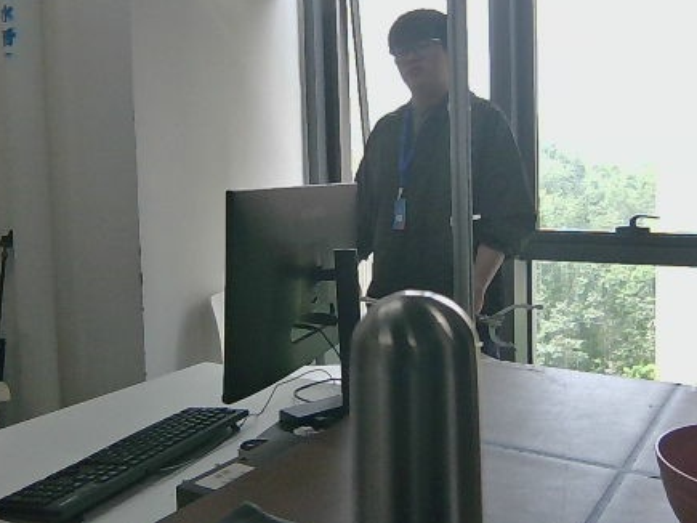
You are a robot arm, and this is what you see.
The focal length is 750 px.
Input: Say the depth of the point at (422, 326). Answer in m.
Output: 0.136 m.
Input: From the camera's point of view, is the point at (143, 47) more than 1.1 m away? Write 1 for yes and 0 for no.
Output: 1
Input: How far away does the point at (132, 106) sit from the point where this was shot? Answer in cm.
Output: 229.2 cm.
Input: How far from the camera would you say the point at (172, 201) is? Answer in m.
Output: 2.459 m.
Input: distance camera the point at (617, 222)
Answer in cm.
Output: 266.9 cm.
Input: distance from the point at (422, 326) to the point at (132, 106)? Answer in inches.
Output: 91.1 in.
